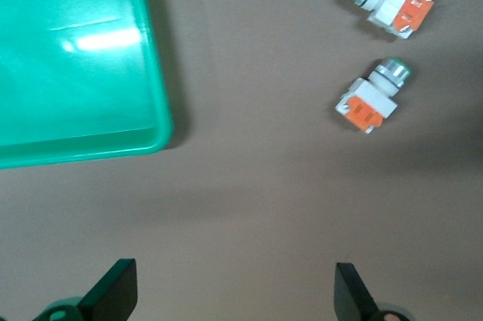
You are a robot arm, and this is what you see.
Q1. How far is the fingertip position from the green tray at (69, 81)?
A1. 28.1 centimetres.

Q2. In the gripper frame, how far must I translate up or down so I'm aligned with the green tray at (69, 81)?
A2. Up by 12.1 centimetres.

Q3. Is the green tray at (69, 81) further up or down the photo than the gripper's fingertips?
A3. Up.

